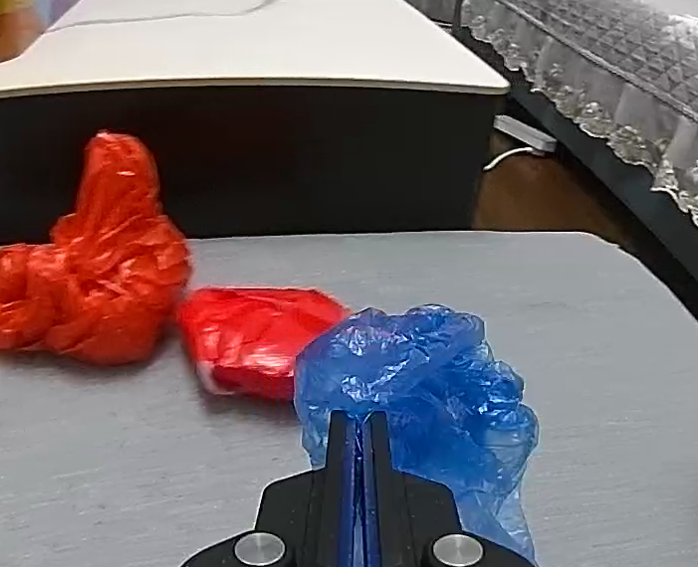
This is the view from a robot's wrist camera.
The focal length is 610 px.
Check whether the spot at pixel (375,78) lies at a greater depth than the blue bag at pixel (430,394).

yes

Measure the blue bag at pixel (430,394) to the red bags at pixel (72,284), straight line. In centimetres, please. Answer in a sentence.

The Euclidean distance from the blue bag at pixel (430,394) to the red bags at pixel (72,284) measures 18.0 cm.

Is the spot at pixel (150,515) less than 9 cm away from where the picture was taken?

no

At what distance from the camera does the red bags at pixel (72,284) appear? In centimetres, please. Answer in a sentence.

From the viewpoint of this photo, the red bags at pixel (72,284) is 24.6 cm away.

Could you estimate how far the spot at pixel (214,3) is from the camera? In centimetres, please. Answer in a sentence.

In camera coordinates, the spot at pixel (214,3) has a depth of 45.0 cm.

